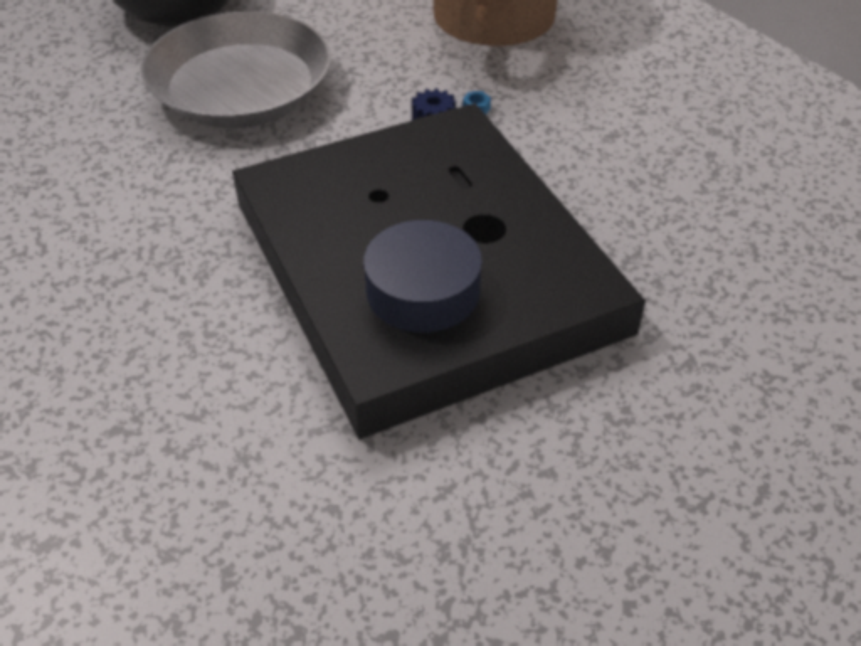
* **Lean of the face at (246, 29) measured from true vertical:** 38 degrees
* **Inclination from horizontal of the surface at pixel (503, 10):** 88 degrees
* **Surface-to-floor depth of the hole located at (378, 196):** 0.2 inches
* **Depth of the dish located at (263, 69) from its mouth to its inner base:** 0.5 inches
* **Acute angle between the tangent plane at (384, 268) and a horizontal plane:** 0 degrees
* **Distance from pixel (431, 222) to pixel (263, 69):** 7.2 inches
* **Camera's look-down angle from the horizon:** 47 degrees
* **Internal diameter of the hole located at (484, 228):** 0.7 inches
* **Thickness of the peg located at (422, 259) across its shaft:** 1.7 inches
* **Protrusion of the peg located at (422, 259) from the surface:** 0.7 inches
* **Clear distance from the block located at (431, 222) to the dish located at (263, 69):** 1.6 inches
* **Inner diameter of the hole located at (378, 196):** 0.4 inches
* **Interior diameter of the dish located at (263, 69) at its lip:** 3.6 inches
